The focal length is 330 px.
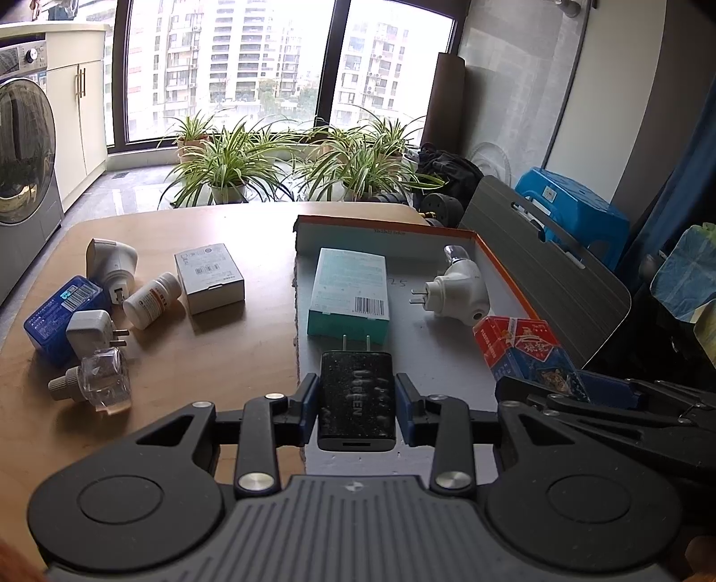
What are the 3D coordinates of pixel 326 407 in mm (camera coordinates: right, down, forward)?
(-13, 41, 133)

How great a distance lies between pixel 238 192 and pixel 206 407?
1.129 metres

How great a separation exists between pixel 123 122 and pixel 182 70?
0.441 meters

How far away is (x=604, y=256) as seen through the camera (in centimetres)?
76.1

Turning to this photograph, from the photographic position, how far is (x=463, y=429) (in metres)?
0.080

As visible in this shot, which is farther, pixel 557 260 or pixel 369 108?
pixel 369 108

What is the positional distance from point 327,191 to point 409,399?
119.7 centimetres

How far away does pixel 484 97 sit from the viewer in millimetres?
1370

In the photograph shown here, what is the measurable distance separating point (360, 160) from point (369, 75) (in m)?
0.848

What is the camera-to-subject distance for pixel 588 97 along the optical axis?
811 millimetres

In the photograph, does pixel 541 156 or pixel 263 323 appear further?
pixel 541 156

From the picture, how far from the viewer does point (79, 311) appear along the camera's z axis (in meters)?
0.212

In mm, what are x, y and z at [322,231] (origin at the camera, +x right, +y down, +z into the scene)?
(-38, -85, 369)

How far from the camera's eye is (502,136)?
1309 millimetres

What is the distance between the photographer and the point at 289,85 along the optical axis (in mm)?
1500

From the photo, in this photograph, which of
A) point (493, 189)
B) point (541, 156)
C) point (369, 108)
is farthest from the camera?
point (369, 108)

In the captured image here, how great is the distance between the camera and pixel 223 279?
0.293 meters

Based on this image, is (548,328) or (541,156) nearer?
(548,328)

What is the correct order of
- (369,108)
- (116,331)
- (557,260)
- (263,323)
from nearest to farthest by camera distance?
(116,331) → (263,323) → (557,260) → (369,108)

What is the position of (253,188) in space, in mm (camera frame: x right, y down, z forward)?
(-386, -444, 1159)

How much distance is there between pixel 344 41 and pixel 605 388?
193.0cm

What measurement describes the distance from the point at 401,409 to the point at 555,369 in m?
0.113

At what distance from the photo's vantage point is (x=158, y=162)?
1479 millimetres
